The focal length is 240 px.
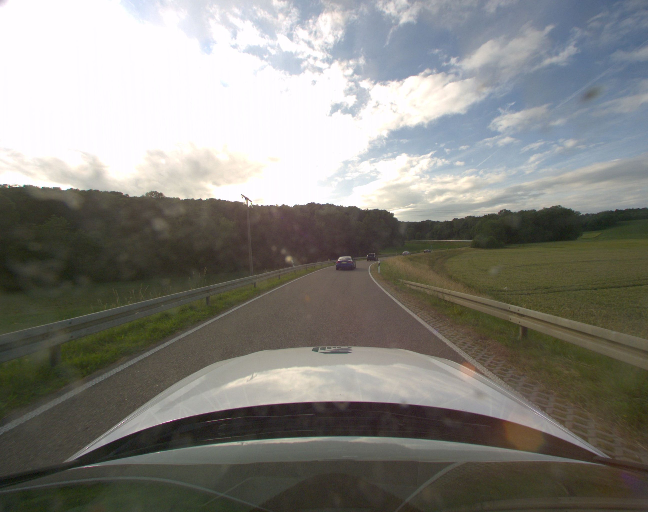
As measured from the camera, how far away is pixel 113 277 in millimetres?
77093

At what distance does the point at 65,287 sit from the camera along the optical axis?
72641 millimetres

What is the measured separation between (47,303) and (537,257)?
108 m

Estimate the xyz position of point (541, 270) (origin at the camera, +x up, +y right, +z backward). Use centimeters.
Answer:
(-269, 3620, -4129)

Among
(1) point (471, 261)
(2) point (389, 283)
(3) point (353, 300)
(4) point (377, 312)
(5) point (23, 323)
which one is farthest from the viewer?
(1) point (471, 261)

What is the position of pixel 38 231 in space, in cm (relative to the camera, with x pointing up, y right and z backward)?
(699, -8736, -7305)

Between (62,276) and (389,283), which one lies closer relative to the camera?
(389,283)

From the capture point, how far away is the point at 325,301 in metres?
8.10

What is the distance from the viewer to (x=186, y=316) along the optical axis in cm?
588

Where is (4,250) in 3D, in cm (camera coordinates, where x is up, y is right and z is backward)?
(121, -9880, -7387)

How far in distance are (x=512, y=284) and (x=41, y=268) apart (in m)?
114

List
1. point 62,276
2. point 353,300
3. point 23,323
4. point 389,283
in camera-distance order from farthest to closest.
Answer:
1. point 62,276
2. point 23,323
3. point 389,283
4. point 353,300

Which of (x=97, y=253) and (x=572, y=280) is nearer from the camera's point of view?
(x=572, y=280)

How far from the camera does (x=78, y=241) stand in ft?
251

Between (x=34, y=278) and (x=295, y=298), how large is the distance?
107842 millimetres

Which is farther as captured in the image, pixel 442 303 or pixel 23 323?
pixel 23 323

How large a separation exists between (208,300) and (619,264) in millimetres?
64197

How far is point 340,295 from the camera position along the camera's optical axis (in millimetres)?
9308

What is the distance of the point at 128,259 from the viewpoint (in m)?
78.5

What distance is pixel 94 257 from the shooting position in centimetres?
7739

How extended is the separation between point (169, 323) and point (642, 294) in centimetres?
3721

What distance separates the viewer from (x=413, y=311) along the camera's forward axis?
662 centimetres

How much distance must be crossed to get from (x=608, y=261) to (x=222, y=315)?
68690mm
